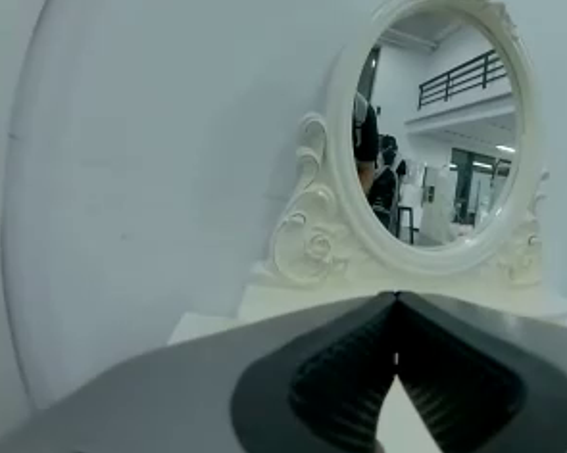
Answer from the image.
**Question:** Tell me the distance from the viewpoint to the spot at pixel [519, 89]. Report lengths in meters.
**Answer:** 0.493m

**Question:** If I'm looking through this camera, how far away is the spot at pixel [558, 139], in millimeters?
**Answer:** 524mm

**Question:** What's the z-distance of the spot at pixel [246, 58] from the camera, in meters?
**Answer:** 0.532m

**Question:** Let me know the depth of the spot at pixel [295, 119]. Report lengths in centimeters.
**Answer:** 55.3cm

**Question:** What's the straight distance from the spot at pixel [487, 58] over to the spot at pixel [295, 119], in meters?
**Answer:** 0.511m

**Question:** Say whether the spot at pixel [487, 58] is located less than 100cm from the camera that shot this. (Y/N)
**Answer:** Y

